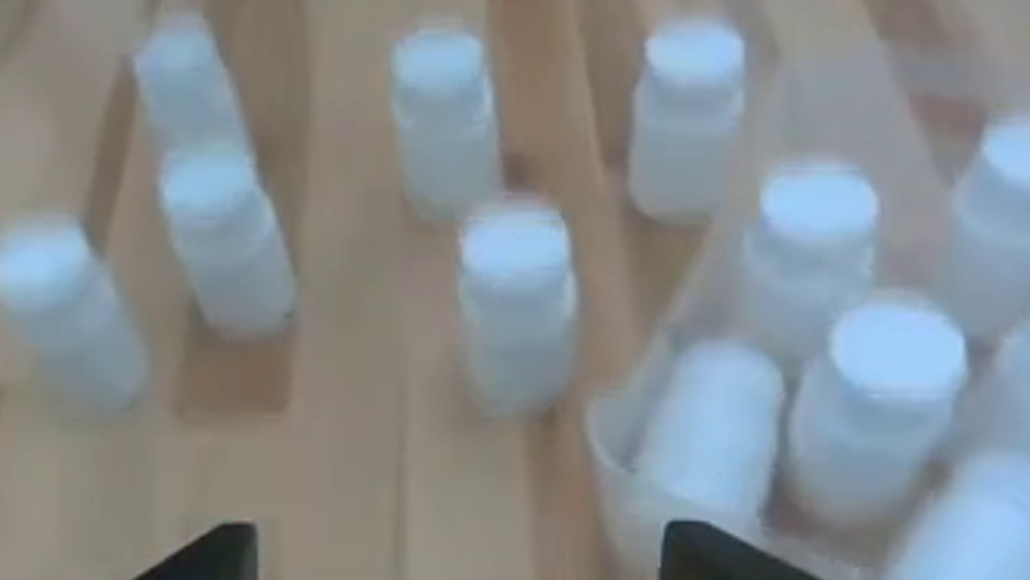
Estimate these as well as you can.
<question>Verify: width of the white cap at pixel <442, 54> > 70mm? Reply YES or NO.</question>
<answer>NO</answer>
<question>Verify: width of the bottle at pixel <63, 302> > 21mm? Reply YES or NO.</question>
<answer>YES</answer>
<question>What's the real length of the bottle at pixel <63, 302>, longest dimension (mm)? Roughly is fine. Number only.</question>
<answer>79</answer>
